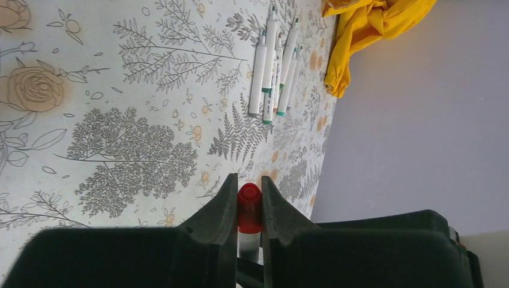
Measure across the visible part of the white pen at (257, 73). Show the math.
Real size ≈ 11.1 cm
Edges: (253, 116), (263, 30)
Size in pixels = √((263 - 253)² + (116 - 30)²) = 87 px
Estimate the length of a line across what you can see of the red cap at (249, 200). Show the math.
Real size ≈ 2.5 cm
Edges: (249, 183), (249, 233)
Size in pixels = 233 - 183 = 50 px
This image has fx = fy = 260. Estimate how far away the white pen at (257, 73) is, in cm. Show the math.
Distance from the camera = focal length · real size / size in pixels = 260 · 11.1 / 87 = 33.2 cm
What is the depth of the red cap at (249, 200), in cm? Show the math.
Distance from the camera = focal length · real size / size in pixels = 260 · 2.5 / 50 = 13.0 cm
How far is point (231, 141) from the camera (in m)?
0.333
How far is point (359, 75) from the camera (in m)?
0.733
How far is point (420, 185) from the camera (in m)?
0.673
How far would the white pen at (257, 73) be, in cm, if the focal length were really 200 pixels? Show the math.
Distance from the camera = focal length · real size / size in pixels = 200 · 11.1 / 87 = 25.5 cm
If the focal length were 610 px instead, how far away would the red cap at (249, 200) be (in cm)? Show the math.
Distance from the camera = focal length · real size / size in pixels = 610 · 2.5 / 50 = 30.5 cm
